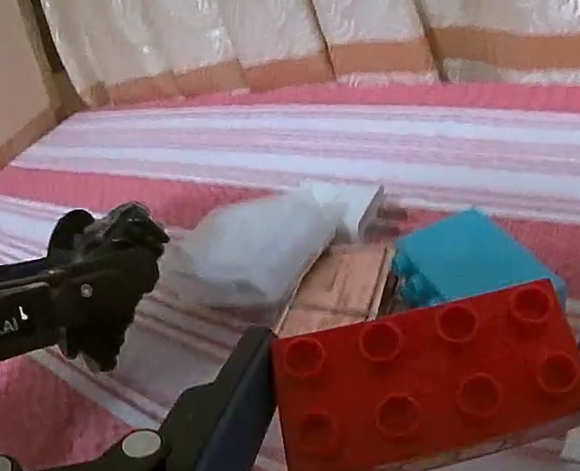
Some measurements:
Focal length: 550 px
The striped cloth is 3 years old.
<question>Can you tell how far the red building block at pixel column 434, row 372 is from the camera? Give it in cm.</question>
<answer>10.0cm</answer>
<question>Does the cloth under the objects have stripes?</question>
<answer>Yes, it has stripes.</answer>
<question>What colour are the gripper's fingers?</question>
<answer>The gripper's fingers are black.</answer>
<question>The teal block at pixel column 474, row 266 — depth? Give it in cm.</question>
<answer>19.0cm</answer>
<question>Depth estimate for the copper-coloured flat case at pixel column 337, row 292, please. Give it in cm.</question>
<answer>22.3cm</answer>
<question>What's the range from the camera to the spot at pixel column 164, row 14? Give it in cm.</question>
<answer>51.3cm</answer>
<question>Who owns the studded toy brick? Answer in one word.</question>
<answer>Unknown</answer>
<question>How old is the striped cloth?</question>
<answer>The striped cloth is 3 years old.</answer>
